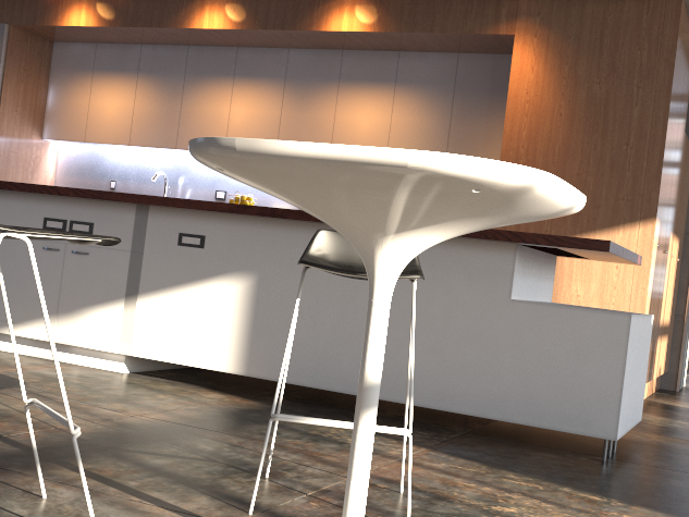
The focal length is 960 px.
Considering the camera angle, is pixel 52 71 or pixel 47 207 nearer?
pixel 47 207

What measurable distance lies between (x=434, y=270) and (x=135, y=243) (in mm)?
1691

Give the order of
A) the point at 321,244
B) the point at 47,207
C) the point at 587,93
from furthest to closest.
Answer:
the point at 587,93 → the point at 47,207 → the point at 321,244

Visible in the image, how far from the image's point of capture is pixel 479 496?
3.23 metres

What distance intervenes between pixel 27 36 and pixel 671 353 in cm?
625

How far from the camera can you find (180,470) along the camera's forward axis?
10.2 feet

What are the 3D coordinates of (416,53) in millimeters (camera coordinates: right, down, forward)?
(556, -1585, 7454)

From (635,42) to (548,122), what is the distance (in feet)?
2.46

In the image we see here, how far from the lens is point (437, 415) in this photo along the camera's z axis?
504cm

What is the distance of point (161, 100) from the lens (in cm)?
839

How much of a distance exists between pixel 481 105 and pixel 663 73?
4.84 ft

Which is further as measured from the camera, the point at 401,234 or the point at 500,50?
the point at 500,50

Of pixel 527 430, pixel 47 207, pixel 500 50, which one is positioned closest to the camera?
pixel 527 430

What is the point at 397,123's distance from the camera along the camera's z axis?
749 centimetres

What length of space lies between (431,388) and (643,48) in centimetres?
305

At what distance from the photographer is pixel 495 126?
7.17 meters

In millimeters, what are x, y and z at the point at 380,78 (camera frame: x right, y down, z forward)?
(282, -1410, 7564)

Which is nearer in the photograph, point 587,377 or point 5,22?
point 587,377

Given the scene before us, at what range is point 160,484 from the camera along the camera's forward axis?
2.90 meters

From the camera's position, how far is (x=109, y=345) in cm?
522

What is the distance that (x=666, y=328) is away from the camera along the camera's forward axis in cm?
759

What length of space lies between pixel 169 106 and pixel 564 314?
16.5ft

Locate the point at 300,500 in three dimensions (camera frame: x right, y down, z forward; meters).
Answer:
(-0.13, 0.73, 2.91)
